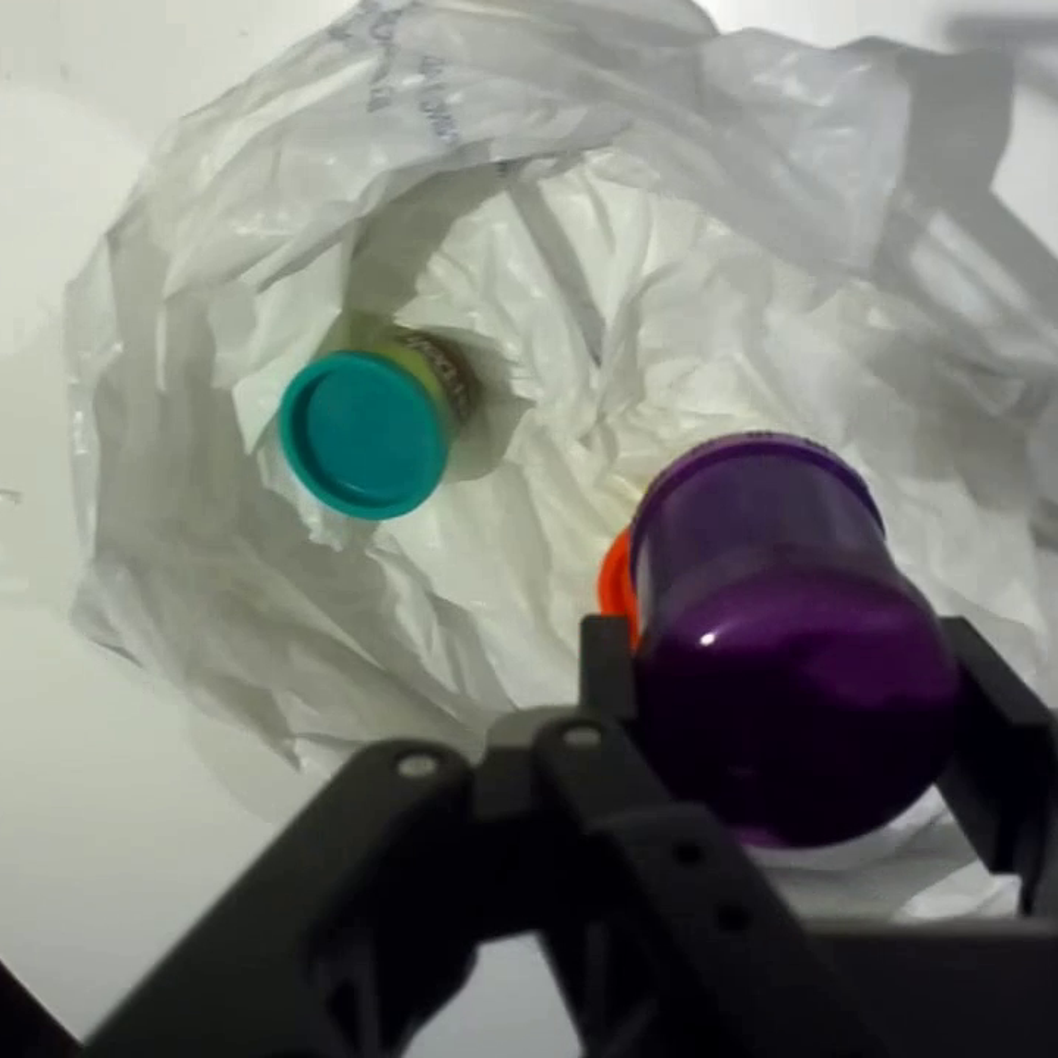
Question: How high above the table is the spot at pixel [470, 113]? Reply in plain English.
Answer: It's 8.5 centimeters up.

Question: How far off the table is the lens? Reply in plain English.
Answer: It's 32.3 centimeters up.

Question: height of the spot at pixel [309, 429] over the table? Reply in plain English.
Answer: It's 5.3 centimeters up.

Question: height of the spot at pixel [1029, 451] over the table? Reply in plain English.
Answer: Its height is 6.3 centimeters.

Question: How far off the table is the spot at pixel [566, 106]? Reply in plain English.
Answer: Its height is 8.8 centimeters.

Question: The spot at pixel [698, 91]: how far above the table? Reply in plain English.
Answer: Its height is 9.2 centimeters.

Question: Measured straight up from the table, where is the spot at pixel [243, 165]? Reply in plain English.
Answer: It's 7.2 centimeters up.

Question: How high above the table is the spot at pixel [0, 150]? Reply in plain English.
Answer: Its height is 0.0 centimeters.

